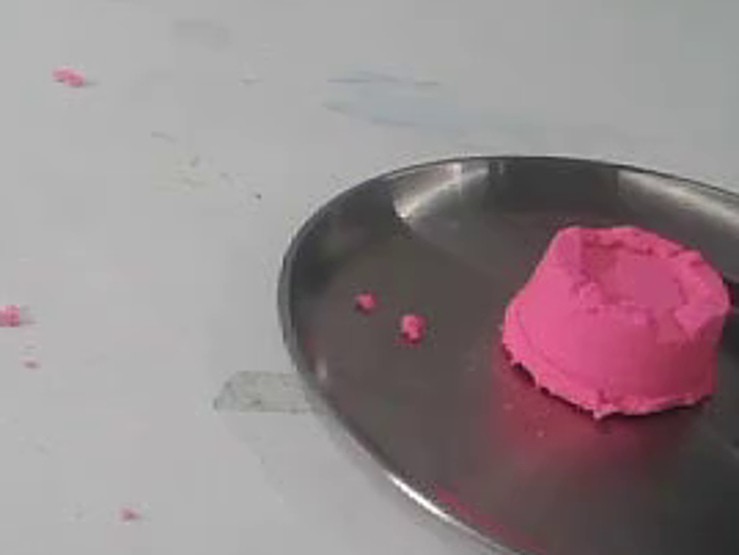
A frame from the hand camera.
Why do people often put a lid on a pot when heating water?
A lid keeps the heat in, so the water boils faster.

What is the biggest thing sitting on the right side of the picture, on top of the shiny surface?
A molded lump of pink dough-like material

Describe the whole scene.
A round, shiny metal plate sits on a pale, slightly marked surface and is partly cut off at the right edge. A molded pink lump with a hollow top rests on it. Small pink crumbs lie on the plate and on the surface to the left.

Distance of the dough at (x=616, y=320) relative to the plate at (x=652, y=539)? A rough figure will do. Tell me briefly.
Straight line: 69 millimetres.

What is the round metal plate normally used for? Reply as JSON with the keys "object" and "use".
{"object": "metal plate", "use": "holding or serving food"}

